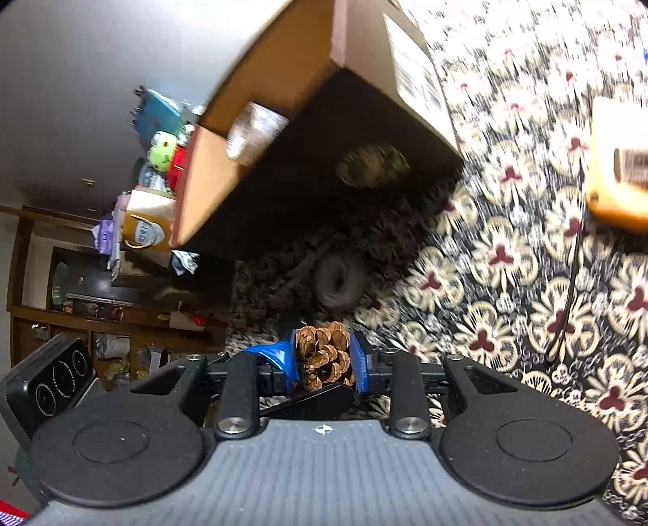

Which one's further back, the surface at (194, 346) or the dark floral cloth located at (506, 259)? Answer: The surface at (194, 346)
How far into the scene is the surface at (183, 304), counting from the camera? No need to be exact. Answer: 149 cm
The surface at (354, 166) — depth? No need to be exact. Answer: 17 cm
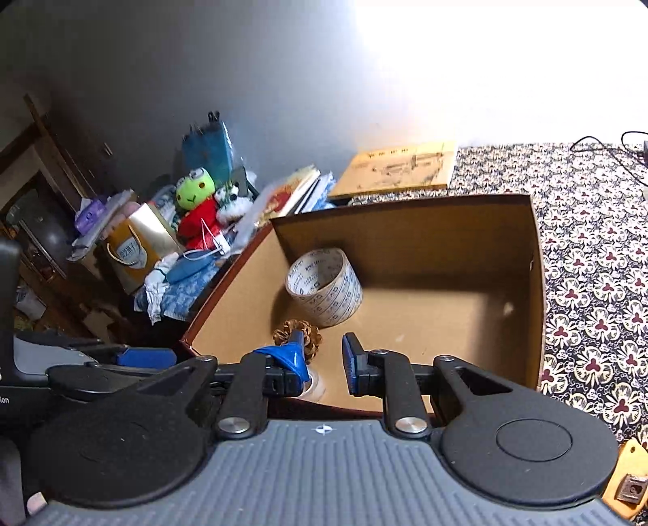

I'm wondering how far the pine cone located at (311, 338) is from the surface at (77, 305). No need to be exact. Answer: 405 cm
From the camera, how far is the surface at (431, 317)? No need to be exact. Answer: 29 cm
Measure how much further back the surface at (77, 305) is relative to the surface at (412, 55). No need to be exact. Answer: 239 cm
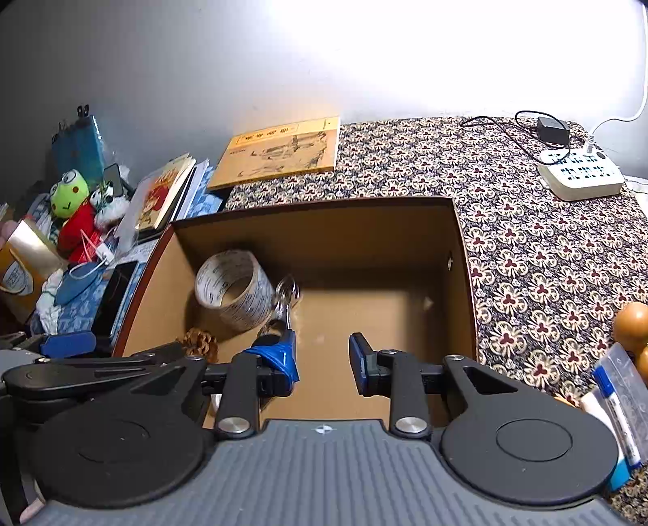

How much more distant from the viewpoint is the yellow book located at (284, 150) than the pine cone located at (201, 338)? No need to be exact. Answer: 23 cm
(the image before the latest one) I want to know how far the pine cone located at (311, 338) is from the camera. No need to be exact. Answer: 31 cm
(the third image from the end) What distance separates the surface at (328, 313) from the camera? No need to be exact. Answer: 25 cm
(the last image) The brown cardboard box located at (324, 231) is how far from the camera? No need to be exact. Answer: 31 cm
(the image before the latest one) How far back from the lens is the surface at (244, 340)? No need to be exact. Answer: 34 cm
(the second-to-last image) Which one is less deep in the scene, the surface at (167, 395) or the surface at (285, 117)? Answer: The surface at (167, 395)
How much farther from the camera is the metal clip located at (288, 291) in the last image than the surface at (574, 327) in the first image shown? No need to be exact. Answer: 22 cm
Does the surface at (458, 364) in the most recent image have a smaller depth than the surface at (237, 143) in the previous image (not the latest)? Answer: Yes
